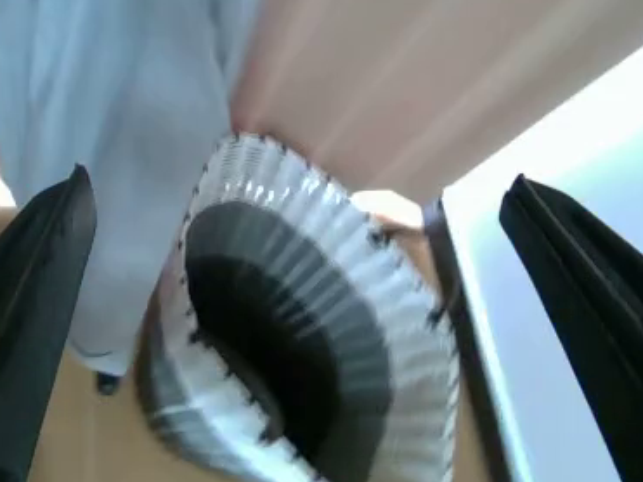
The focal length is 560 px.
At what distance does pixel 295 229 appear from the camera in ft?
2.91

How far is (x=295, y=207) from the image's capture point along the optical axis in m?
0.86

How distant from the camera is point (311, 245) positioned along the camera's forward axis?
0.90 metres

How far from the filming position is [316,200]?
84.0cm
